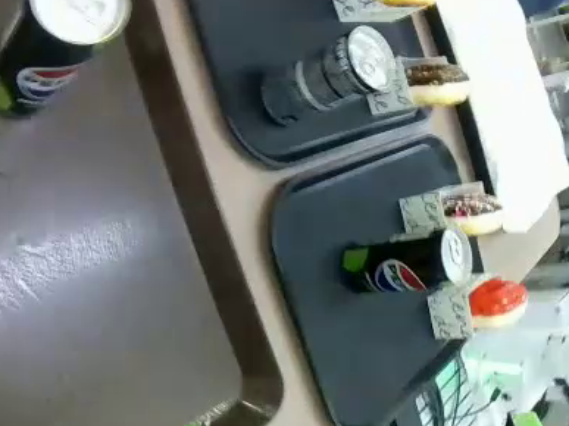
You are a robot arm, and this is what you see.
Q1. Pixel (293, 90) is how far from the camera?
A1. about 43.6 cm

Q2. How far away from the viewer does pixel (112, 146) sit?
A2. about 36.0 cm

Q3. is pixel (427, 362) further away than 30 cm from cam
Yes or no?
A3. yes

